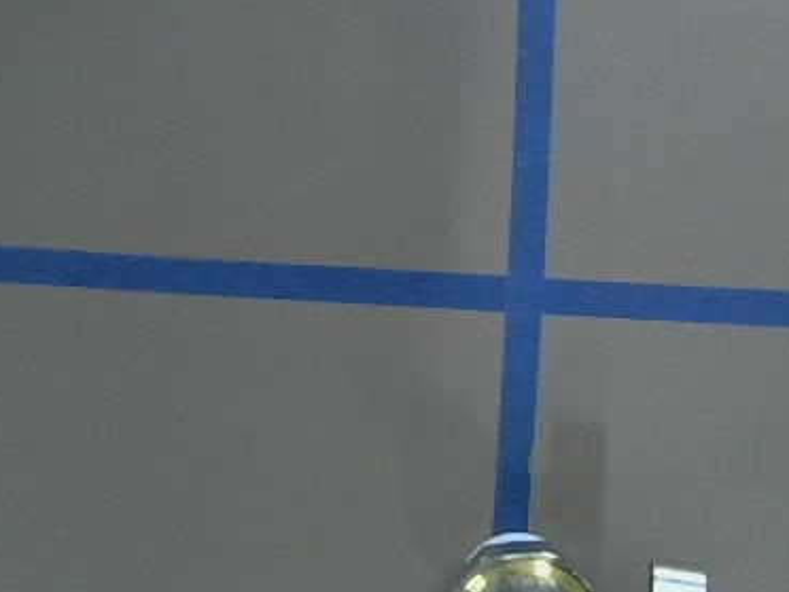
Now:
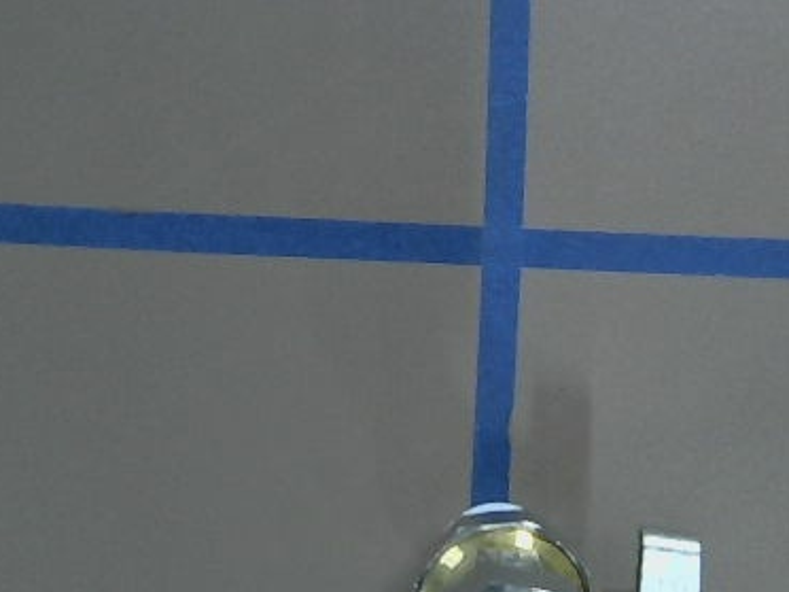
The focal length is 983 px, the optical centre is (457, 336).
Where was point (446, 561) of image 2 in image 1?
[471, 588]
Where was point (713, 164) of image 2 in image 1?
[722, 220]
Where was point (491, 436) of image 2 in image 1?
[512, 470]
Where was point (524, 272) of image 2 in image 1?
[545, 319]
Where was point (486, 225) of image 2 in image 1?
[510, 275]
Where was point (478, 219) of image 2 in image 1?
[502, 269]
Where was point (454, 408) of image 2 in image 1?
[479, 444]
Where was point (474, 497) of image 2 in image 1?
[495, 527]
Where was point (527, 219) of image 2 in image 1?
[548, 270]
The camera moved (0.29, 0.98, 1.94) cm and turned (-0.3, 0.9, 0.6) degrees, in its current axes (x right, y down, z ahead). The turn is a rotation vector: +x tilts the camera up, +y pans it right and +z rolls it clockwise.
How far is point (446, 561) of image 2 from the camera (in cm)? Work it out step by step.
In image 1: (471, 588)
Lens distortion: small
Corrected for the turn = (471, 588) rotated by (0.3, -0.9, -0.6) degrees = (458, 582)
Shift in y = 582 - 561 = 21 px
Pixels from centre = 582 - 336 = 246 px
Depth = (focal length * move down - pixels from centre * move ahead) / shift = (983 * 0.98 - 246 * 1.94) / 21 = (963.34 - 477.24) / 21 = 486.1 / 21 = 23.1 cm
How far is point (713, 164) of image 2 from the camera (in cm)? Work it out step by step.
In image 1: (722, 220)
Lens distortion: small
Corrected for the turn = (722, 220) rotated by (0.3, -0.9, -0.6) degrees = (704, 213)
Shift in y = 213 - 164 = 49 px
Pixels from centre = 213 - 336 = -123 px
Depth = (focal length * move down - pixels from centre * move ahead) / shift = (983 * 0.98 - (-123) * 1.94) / 49 = (963.34 - (-238.62)) / 49 = 1201.96 / 49 = 24.5 cm
